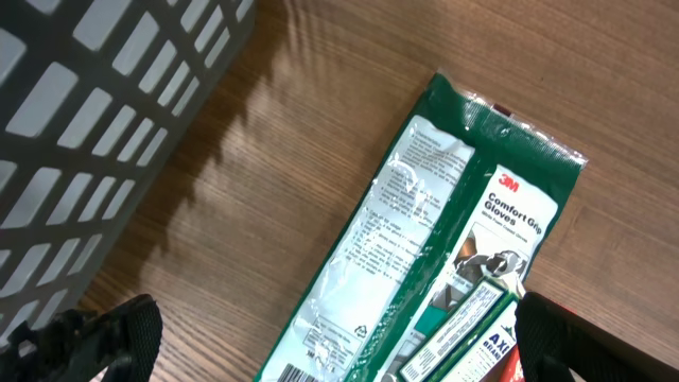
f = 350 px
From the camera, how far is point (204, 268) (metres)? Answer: Roughly 0.25 meters from the viewpoint.
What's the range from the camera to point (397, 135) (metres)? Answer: It's 0.25 meters away.
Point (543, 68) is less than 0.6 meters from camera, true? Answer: yes
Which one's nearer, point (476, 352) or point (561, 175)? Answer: It's point (476, 352).
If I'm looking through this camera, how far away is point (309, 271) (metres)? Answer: Approximately 0.25 meters.
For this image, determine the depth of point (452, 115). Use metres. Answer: Approximately 0.26 meters.
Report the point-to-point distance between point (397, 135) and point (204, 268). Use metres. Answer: Approximately 0.17 meters.
